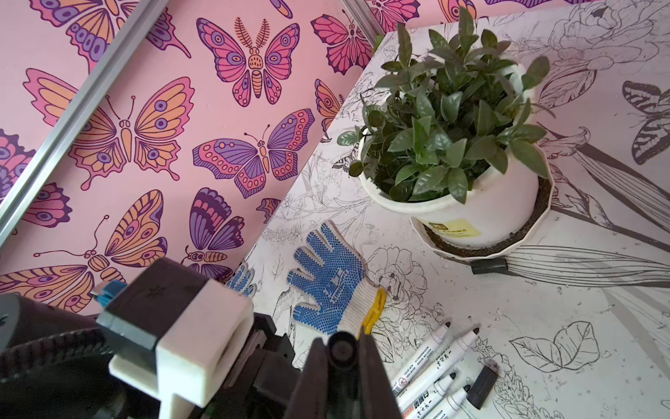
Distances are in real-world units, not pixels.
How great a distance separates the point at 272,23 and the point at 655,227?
0.669 metres

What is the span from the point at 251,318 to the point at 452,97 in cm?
18.3

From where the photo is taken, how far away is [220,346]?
0.105 metres

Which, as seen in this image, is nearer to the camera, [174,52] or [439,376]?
[439,376]

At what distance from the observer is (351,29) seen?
2.235 feet

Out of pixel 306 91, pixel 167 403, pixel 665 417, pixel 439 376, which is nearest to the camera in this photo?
pixel 167 403

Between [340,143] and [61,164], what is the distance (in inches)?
21.75

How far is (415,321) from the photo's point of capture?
342 mm

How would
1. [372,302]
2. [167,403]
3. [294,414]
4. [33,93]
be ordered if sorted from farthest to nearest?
[33,93]
[372,302]
[167,403]
[294,414]

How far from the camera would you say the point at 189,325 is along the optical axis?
0.105m

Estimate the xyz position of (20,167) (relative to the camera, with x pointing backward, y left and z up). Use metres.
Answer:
(-0.478, 0.534, 0.067)

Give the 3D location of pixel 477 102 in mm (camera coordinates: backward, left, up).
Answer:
(-205, -108, 76)

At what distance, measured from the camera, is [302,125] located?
2.308 ft

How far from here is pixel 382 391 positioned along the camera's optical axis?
7.1cm

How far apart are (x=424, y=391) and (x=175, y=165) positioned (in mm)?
586

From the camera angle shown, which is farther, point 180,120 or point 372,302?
point 180,120

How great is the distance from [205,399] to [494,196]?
0.237m

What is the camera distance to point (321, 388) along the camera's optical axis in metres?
0.073

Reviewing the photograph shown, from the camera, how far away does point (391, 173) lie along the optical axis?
0.264 metres

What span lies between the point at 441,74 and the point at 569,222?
20.2 centimetres

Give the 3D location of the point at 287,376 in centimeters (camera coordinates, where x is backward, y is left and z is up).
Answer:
(-16.3, 2.7, -8.8)

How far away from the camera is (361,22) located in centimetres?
66.6

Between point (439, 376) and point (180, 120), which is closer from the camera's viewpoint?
point (439, 376)
